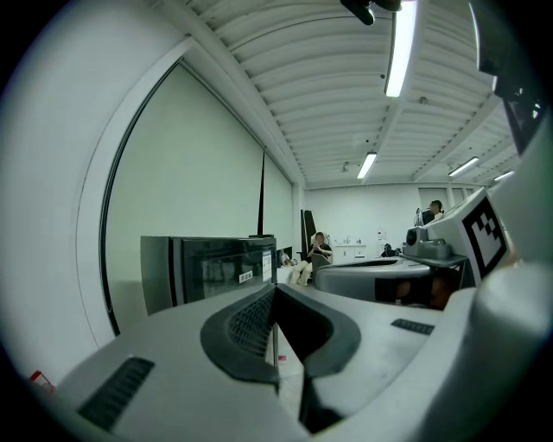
Which of the surface at (160, 157) and the surface at (176, 157) is the camera farther from? -> The surface at (176, 157).
Which of the surface at (206, 123) and the surface at (308, 140) is the camera farther from? -> The surface at (308, 140).
Which of the surface at (304, 274) and the surface at (236, 191) is the camera farther from? -> The surface at (304, 274).
